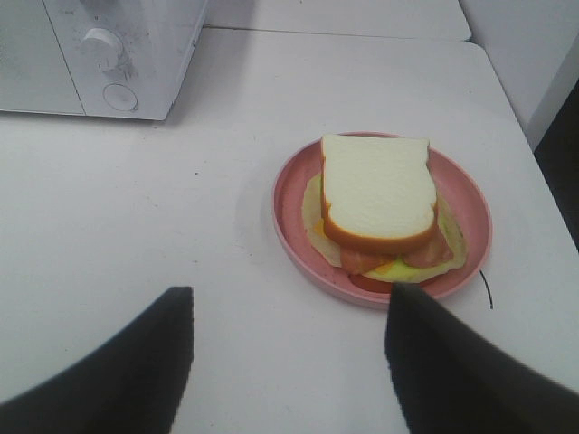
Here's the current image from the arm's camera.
[request] How far forward along the gripper's pointing direction does the round pink plate at x=291, y=194 sit relative to the gripper's fingertips, in mm? A rough figure will do. Write numbers in words.
[reply] Three hundred nineteen millimetres
[request] If the end effector travels 700 millimetres straight along where it's pointed, does it stop short of the sandwich at x=378, y=194? Reply YES or NO.
[reply] NO
[request] left or right of the gripper, the sandwich at x=378, y=194?
[reply] Right
